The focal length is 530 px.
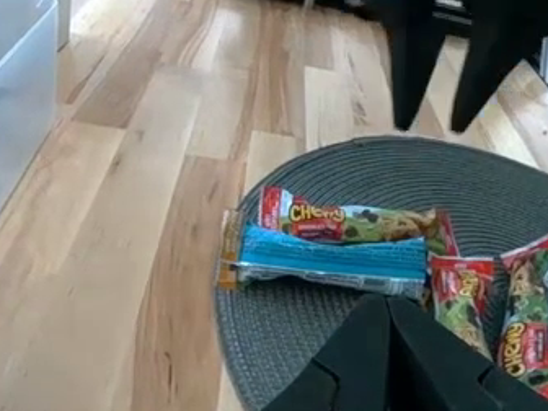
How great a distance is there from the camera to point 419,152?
0.444 m

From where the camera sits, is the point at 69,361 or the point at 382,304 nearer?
the point at 382,304

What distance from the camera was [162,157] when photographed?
0.379m

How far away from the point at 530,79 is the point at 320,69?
30.0 centimetres

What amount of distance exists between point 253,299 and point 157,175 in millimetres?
123

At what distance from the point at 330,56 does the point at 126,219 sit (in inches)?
13.51

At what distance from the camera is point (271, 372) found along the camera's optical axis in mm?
250

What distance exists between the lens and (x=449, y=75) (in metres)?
0.601

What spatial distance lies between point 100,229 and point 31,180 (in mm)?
60

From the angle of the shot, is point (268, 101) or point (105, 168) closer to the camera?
point (105, 168)

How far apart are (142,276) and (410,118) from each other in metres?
0.173

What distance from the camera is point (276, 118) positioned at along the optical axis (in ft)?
1.480

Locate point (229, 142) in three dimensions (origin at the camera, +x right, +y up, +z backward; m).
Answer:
(-0.032, 0.047, -0.408)

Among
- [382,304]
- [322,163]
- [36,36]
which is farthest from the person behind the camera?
[322,163]

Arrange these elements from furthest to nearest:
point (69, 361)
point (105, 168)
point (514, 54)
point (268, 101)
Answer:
point (268, 101)
point (105, 168)
point (514, 54)
point (69, 361)

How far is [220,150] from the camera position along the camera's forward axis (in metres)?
0.399

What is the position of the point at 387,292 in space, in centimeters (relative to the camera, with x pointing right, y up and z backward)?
(6.5, -5.0, -29.3)

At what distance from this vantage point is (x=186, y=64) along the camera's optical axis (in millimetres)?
500

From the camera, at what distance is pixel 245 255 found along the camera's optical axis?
11.23 inches

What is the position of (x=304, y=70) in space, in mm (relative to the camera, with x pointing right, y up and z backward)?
(32, 135, -539)

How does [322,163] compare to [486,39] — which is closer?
[486,39]

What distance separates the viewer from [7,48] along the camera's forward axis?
391 millimetres
